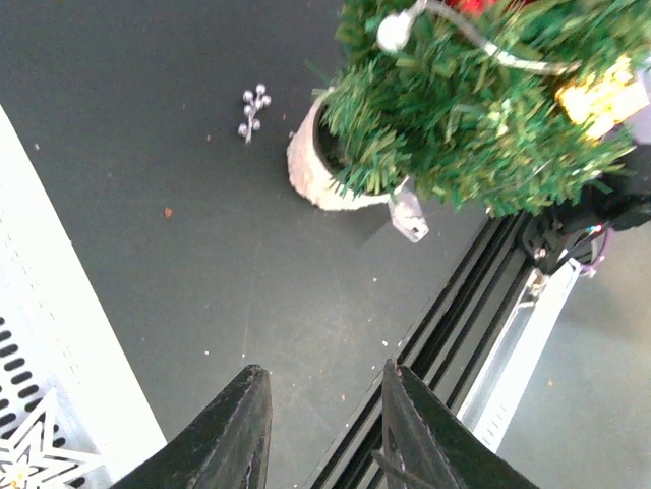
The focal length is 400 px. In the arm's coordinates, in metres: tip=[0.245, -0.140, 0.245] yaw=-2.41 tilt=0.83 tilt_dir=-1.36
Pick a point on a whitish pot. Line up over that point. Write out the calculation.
Whitish pot: at (310, 175)
Where the gripper would land: (181, 359)
Offset right in the image ≈ 0.081 m
Offset up in the image ≈ 0.145 m
Image right, in the arm's axes = (cos(yaw), sin(yaw)) = (cos(-2.41), sin(-2.41)) = (-0.744, -0.668)
Image up, in the arm's axes = (-sin(yaw), cos(yaw)) = (0.668, -0.744)
Move = offset right × image right + offset up × image up = 0.081 × (-0.744, -0.668) + 0.145 × (0.668, -0.744) = (0.037, -0.162) m
New position = tip + move = (0.245, -0.140) + (0.037, -0.162) = (0.282, -0.302) m
Length of the move = √(0.037² + (-0.162)²) = 0.166 m
Lined up already (within 0.02 m)? 0.166 ≥ 0.02, so no
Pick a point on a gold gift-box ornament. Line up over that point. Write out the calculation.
Gold gift-box ornament: at (611, 99)
Where the gripper would land: (181, 359)
Offset right in the image ≈ 0.154 m
Offset up in the image ≈ 0.127 m
Image right, in the arm's axes = (cos(yaw), sin(yaw)) = (cos(-2.41), sin(-2.41)) = (-0.744, -0.668)
Image up, in the arm's axes = (-sin(yaw), cos(yaw)) = (0.668, -0.744)
Move = offset right × image right + offset up × image up = 0.154 × (-0.744, -0.668) + 0.127 × (0.668, -0.744) = (-0.030, -0.197) m
New position = tip + move = (0.245, -0.140) + (-0.030, -0.197) = (0.215, -0.337) m
Length of the move = √((-0.030)² + (-0.197)²) = 0.199 m
Lined up already (within 0.02 m)? 0.199 ≥ 0.02, so no
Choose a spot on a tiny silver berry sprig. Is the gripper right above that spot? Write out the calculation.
Tiny silver berry sprig: at (256, 102)
Where the gripper would land: (181, 359)
Offset right in the image ≈ 0.043 m
Offset up in the image ≈ 0.225 m
Image right, in the arm's axes = (cos(yaw), sin(yaw)) = (cos(-2.41), sin(-2.41)) = (-0.744, -0.668)
Image up, in the arm's axes = (-sin(yaw), cos(yaw)) = (0.668, -0.744)
Move = offset right × image right + offset up × image up = 0.043 × (-0.744, -0.668) + 0.225 × (0.668, -0.744) = (0.118, -0.196) m
New position = tip + move = (0.245, -0.140) + (0.118, -0.196) = (0.363, -0.336) m
Length of the move = √(0.118² + (-0.196)²) = 0.229 m
Lined up (within 0.02 m)? 0.229 ≥ 0.02, so no
